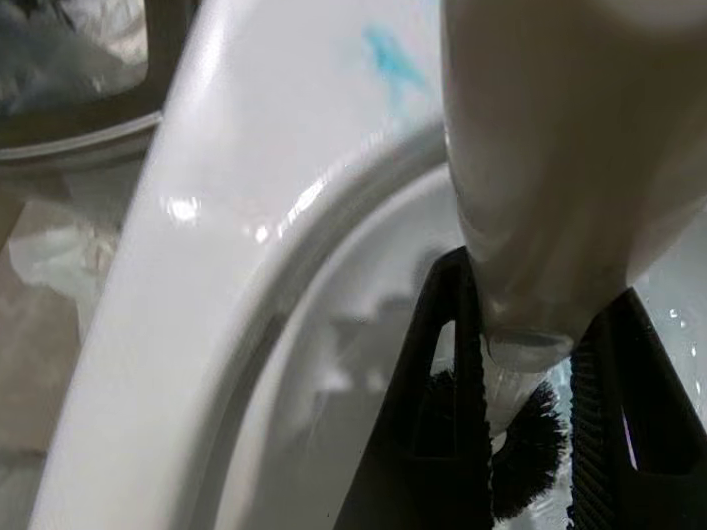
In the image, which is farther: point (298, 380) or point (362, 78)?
point (298, 380)

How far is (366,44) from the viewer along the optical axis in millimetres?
220

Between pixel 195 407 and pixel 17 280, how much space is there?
53.7 cm

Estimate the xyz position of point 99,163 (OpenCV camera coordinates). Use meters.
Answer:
(-0.134, -0.054, 0.378)

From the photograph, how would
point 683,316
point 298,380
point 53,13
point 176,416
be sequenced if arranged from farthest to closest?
point 53,13 → point 683,316 → point 298,380 → point 176,416

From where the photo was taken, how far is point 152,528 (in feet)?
0.71

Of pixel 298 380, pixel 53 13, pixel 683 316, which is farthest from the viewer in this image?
pixel 53 13

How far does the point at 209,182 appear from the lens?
0.733 ft

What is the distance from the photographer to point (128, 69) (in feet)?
1.47

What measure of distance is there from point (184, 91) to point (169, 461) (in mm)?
121

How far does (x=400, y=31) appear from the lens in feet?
0.72

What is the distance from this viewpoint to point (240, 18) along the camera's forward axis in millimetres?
227

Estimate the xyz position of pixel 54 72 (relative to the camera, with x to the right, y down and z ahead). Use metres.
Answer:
(-0.176, -0.115, 0.428)

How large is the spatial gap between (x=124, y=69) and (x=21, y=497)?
382 mm

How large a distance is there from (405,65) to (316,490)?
0.668ft

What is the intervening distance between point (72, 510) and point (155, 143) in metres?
0.12

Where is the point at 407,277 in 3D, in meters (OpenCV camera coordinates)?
(0.027, 0.006, 0.311)

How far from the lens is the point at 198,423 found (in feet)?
0.72

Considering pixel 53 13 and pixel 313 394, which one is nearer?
pixel 313 394

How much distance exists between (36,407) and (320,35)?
0.58 metres

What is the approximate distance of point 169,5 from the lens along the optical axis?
1.211 feet

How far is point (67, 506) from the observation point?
0.716ft

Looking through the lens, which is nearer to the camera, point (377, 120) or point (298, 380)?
point (377, 120)
